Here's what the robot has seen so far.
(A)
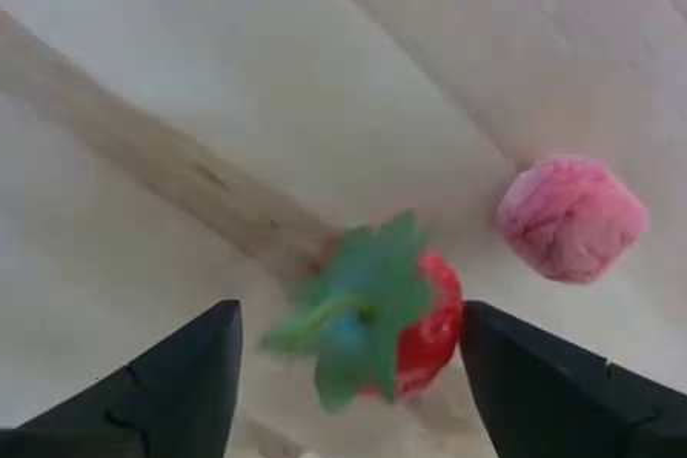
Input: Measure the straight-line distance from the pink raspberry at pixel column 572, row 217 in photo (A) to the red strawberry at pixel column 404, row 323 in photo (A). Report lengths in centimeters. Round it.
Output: Roughly 4 centimeters
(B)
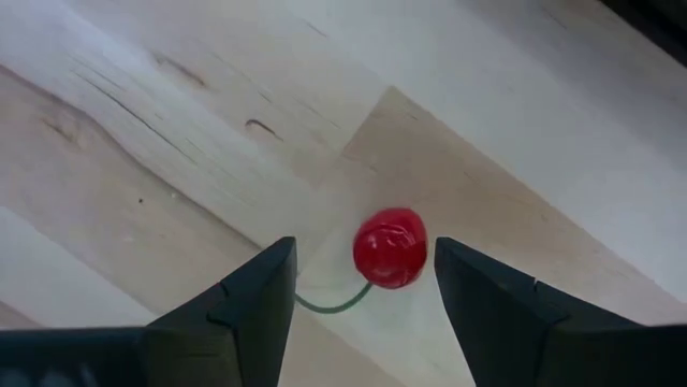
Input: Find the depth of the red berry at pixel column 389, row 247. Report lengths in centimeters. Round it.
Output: Roughly 11 centimeters
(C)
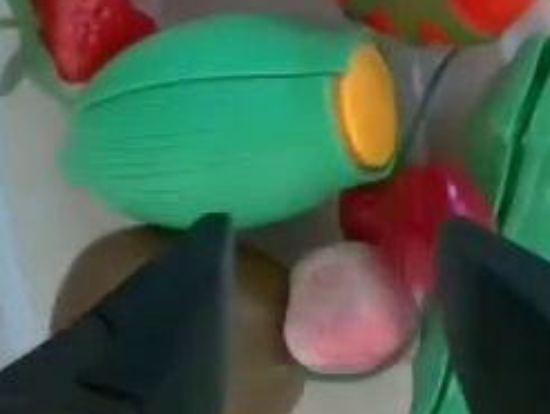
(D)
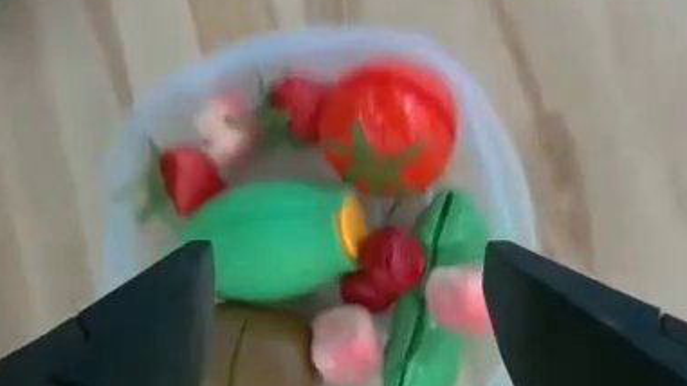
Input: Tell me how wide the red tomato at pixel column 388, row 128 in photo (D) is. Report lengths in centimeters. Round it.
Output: Roughly 5 centimeters
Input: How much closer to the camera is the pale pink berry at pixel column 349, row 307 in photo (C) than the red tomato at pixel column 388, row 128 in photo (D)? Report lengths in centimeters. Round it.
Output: 6 centimeters
